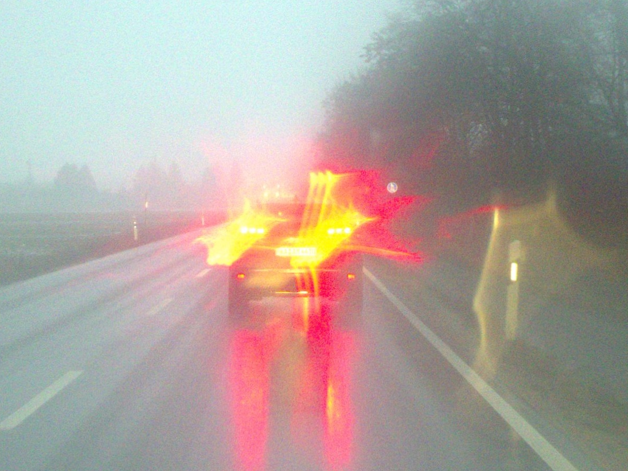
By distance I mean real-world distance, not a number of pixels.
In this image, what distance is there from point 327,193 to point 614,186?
58.6 feet

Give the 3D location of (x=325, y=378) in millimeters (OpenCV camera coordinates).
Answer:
(136, 1764, 22575)

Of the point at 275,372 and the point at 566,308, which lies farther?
the point at 275,372

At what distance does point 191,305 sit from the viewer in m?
22.6

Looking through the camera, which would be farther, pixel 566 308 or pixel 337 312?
pixel 337 312

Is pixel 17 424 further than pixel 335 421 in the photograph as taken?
No

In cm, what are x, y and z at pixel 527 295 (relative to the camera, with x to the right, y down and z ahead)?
(230, 64, 1965)

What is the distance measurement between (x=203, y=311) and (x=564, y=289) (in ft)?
16.5

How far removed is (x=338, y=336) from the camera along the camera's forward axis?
74.9 ft

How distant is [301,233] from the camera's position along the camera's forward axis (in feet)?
74.0

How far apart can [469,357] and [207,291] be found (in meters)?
5.61

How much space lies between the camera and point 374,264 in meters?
22.6

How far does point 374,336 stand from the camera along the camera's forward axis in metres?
22.6

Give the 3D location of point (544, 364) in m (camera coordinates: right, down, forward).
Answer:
(2.25, 1.25, 17.81)

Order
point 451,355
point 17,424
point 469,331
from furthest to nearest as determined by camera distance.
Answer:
point 469,331
point 451,355
point 17,424

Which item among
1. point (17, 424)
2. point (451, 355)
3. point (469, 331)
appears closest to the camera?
point (17, 424)

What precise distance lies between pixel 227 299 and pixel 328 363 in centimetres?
148

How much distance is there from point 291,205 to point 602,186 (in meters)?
18.0

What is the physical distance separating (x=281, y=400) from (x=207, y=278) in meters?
1.75

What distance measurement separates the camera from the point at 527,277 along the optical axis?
19755 millimetres

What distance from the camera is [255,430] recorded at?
22.6m

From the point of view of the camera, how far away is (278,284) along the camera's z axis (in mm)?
22673

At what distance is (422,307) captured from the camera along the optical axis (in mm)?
22657
